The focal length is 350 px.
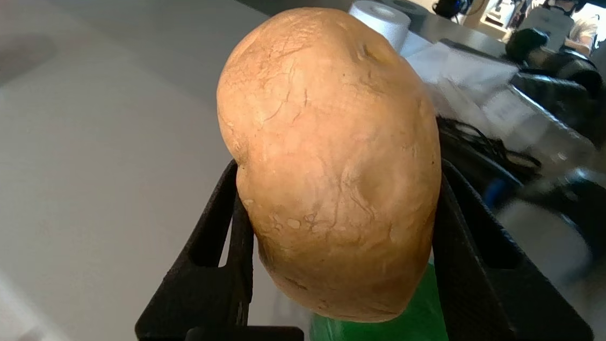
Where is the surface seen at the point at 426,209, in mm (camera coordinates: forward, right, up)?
(86, 31, -10)

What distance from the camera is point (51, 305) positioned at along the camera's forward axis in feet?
0.619

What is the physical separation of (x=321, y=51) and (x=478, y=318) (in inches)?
2.69

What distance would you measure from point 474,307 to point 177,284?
6.4 cm

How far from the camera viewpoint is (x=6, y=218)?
0.221 metres

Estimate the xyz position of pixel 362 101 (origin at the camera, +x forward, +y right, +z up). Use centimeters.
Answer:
(7.9, 1.4, 1.6)

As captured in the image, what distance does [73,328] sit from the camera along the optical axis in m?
0.182

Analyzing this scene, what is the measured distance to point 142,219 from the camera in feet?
0.797

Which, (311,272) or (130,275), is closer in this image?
(311,272)

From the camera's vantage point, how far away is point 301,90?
8.2cm

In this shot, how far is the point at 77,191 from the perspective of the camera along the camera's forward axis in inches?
9.77

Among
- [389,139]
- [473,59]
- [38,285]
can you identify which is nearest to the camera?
[389,139]

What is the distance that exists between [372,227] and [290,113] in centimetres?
3.4

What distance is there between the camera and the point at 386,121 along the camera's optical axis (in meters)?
0.079

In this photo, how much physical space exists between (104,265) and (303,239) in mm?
180

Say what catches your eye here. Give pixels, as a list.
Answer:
- black cables (482, 145)

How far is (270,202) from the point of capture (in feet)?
0.286

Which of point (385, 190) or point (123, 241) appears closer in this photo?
point (385, 190)
